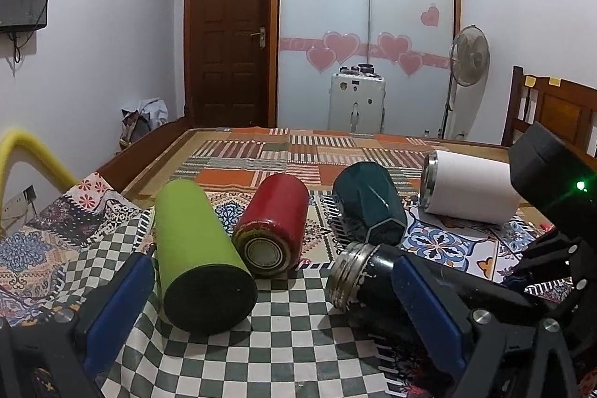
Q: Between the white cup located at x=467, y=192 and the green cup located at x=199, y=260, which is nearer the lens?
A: The green cup is closest.
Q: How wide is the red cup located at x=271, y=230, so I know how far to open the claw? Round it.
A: Around 6 centimeters across.
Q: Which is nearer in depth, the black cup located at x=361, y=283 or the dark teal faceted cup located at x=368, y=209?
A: That would be the black cup.
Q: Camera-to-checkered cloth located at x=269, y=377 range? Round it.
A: Approximately 15 centimeters.
